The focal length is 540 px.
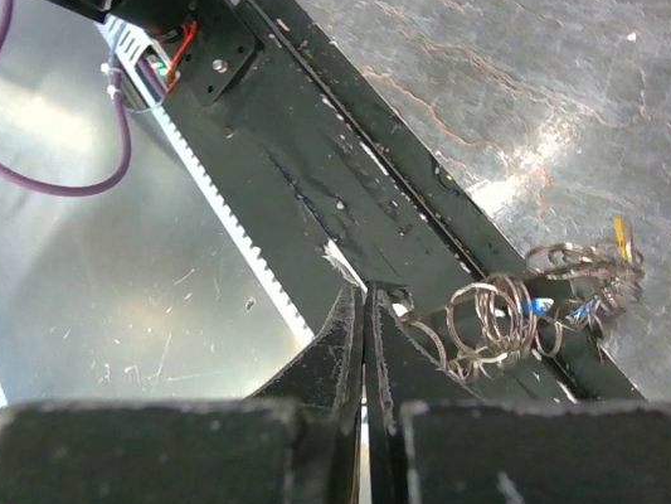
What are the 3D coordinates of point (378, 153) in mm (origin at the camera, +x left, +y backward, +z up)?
(-30, -366, 67)

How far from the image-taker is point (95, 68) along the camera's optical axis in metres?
0.528

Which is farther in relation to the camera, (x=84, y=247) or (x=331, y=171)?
(x=84, y=247)

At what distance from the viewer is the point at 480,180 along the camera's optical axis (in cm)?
32.4

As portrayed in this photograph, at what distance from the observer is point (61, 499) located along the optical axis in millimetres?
32

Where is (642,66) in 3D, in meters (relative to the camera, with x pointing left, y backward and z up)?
(-0.165, -0.276, 0.100)

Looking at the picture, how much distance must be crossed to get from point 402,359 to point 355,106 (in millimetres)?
307

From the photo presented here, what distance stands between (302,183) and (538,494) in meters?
0.369

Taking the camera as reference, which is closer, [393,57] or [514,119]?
[514,119]

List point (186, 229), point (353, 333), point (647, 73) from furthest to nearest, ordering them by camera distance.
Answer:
1. point (186, 229)
2. point (647, 73)
3. point (353, 333)

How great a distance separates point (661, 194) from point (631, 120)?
0.142 ft

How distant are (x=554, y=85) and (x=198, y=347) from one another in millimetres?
323

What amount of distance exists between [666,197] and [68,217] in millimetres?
508

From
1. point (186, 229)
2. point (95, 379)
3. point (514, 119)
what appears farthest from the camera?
point (95, 379)

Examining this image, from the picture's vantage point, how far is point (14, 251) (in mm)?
589

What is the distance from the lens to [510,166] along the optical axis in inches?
12.37

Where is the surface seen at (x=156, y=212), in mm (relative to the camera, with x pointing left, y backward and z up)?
(151, -472, 34)

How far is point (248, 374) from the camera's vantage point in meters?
0.413

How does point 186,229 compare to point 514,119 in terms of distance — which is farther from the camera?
point 186,229

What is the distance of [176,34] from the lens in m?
0.447

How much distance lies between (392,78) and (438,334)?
170 mm

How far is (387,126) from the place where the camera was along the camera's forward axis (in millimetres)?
363

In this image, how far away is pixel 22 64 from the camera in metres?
0.598
